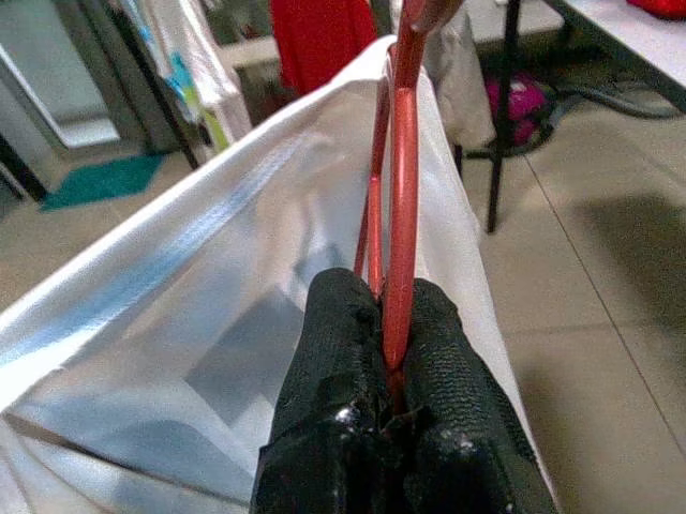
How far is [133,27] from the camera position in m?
0.905

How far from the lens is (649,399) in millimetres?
829

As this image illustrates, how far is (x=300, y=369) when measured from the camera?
0.064m

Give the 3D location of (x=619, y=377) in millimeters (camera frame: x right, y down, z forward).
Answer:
(553, 257, 861)

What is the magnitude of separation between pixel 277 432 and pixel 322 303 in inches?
0.86

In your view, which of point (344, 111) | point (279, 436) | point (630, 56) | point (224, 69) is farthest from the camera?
point (224, 69)

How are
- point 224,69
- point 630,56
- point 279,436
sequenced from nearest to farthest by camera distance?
point 279,436
point 630,56
point 224,69

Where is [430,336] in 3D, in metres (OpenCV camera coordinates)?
(0.014, 0.014, 0.069)

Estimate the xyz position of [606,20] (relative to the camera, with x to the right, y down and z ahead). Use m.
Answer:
(0.260, -0.227, 0.426)

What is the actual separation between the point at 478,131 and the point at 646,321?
0.544 m

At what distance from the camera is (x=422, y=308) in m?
0.076

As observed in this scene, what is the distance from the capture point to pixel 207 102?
83.8 centimetres

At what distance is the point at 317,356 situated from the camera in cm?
6.4

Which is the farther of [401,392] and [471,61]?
[471,61]

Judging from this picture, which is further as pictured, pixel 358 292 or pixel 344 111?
pixel 344 111

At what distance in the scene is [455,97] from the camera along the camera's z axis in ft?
2.808

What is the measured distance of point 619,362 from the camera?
876 millimetres

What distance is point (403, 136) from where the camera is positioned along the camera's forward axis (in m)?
0.073

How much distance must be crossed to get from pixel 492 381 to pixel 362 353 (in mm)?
20

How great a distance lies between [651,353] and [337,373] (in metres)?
1.050

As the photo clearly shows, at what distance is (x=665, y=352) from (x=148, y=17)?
1283mm

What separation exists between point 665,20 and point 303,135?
1.458 ft

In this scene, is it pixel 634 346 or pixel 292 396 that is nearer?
pixel 292 396
